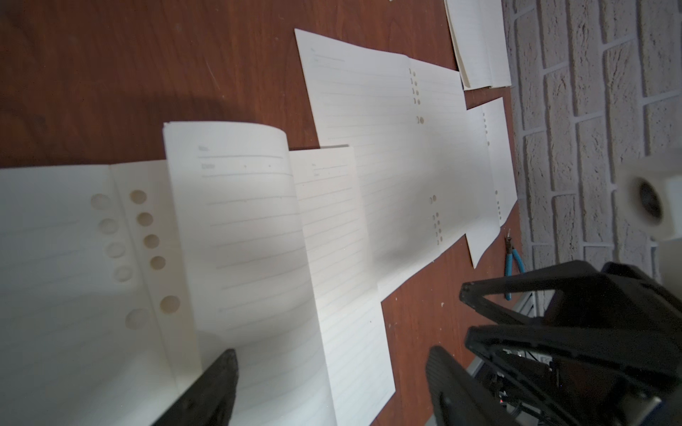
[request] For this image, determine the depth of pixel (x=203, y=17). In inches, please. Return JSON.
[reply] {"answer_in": 5.0}
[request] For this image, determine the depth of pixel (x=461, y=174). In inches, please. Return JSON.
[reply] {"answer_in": 13.0}
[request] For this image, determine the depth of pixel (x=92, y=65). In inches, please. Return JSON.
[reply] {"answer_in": 3.9}
